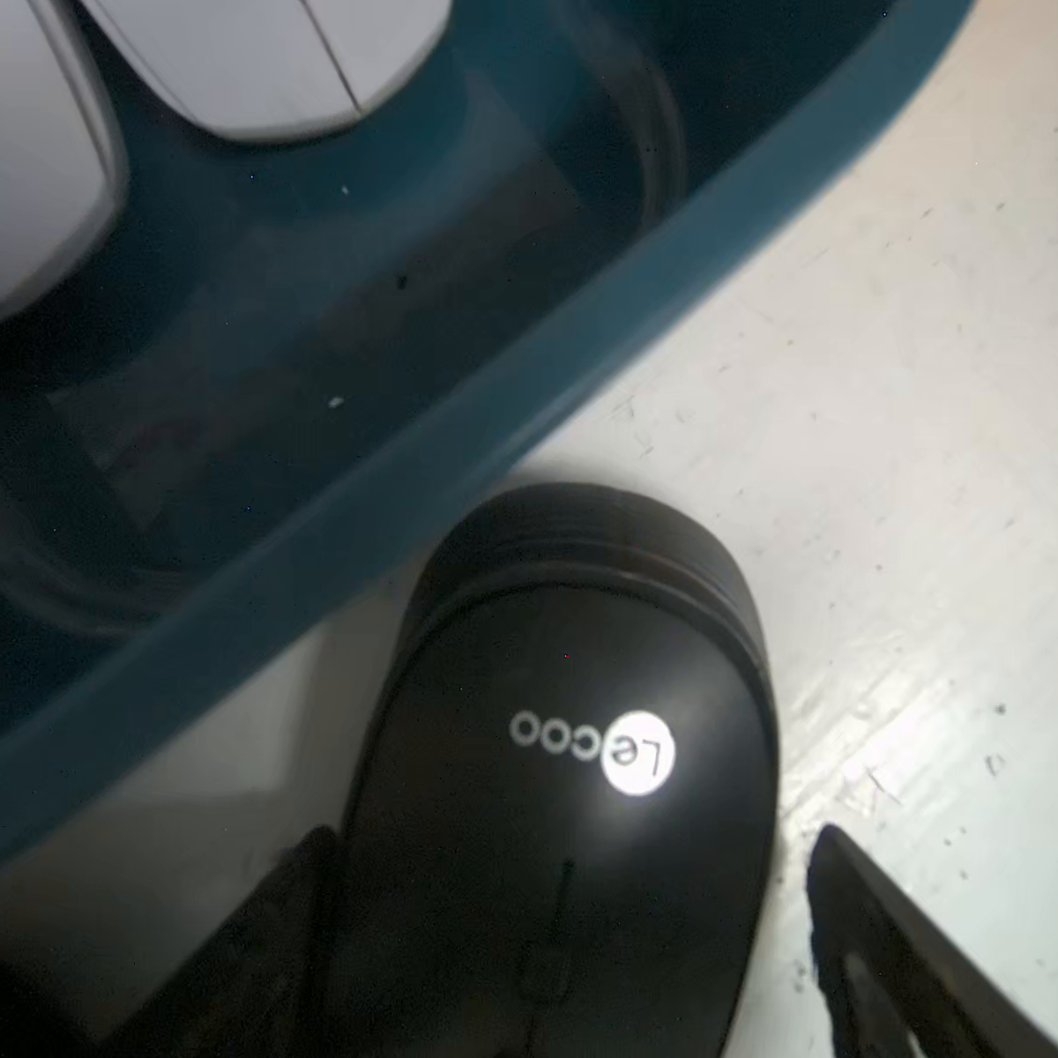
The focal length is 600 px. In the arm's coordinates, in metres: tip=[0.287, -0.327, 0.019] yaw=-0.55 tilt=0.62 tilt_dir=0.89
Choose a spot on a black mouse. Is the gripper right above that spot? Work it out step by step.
Black mouse: at (572, 778)
Spot straight below the gripper: (568, 839)
Gap right in the picture: about -0.002 m
Gap up in the picture: about 0.017 m
Picture right, in the arm's axes = (cos(yaw), sin(yaw)) = (cos(-0.55), sin(-0.55)) = (0.853, -0.523)
Picture up, in the arm's axes = (-sin(yaw), cos(yaw)) = (0.523, 0.853)
Move = gap right * picture right + gap up * picture up = -0.002 * (0.853, -0.523) + 0.017 * (0.523, 0.853) = (0.007, 0.016) m
Target = tip + move = (0.287, -0.327) + (0.007, 0.016) = (0.294, -0.311) m
Distance to move = sqrt(0.007^2 + 0.016^2) = 0.017 m
Lined up (within 0.02 m)? 0.017 < 0.02, so yes
